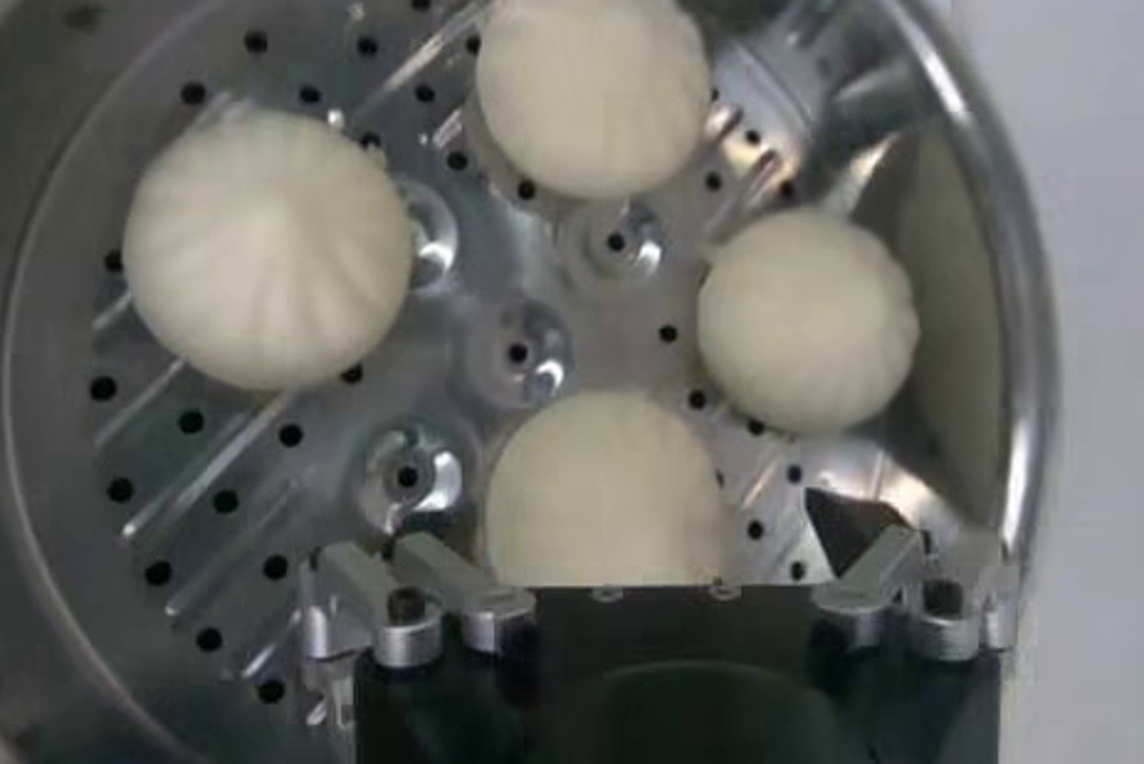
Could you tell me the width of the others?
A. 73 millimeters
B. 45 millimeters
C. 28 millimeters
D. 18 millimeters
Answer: A. 73 millimeters
